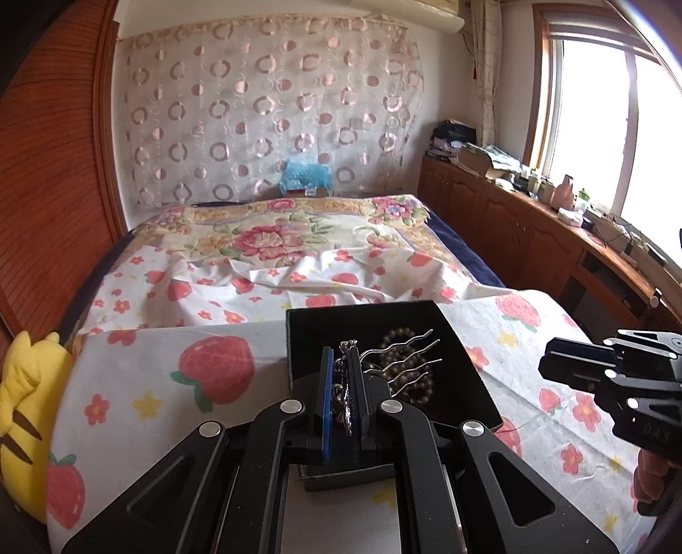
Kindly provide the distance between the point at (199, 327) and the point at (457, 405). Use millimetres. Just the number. 256
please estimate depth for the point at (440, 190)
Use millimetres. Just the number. 1850
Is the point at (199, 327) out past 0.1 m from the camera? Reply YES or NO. YES.
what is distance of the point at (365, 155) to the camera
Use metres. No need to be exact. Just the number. 1.84
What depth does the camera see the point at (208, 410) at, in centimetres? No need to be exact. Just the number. 18
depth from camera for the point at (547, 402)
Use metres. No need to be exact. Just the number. 0.19
